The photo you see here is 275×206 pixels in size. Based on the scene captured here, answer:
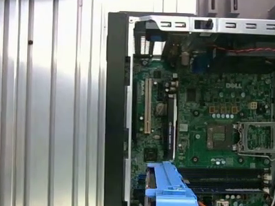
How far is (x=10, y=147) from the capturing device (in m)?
0.455

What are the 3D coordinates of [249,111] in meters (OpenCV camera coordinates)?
(0.182, 0.015, 0.437)

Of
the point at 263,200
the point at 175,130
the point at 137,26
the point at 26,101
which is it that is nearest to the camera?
the point at 137,26

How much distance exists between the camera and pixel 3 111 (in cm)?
46.2

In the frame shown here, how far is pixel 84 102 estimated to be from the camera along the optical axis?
461 millimetres

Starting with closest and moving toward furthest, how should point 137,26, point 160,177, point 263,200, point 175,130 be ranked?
point 160,177, point 137,26, point 175,130, point 263,200

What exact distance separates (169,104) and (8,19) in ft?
1.030

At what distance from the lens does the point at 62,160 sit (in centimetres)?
45.0

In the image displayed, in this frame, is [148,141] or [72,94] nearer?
[148,141]

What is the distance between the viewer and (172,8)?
0.476 metres

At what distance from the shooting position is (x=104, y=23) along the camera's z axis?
1.554 feet

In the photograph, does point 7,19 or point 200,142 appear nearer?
point 200,142

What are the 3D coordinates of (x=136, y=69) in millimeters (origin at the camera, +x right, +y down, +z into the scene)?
(-2, -52, 445)

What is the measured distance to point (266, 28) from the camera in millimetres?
289

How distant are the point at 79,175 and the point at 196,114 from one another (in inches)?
8.57

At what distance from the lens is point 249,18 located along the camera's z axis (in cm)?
46.4

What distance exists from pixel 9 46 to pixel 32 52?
40 millimetres

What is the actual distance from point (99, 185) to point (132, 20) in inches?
10.91

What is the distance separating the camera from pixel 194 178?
1.374 feet

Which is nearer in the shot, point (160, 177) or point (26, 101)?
point (160, 177)

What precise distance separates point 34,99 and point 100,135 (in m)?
0.125

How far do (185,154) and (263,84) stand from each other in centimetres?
17.1

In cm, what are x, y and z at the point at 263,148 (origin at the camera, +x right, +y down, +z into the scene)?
(20.5, 7.3, 42.8)
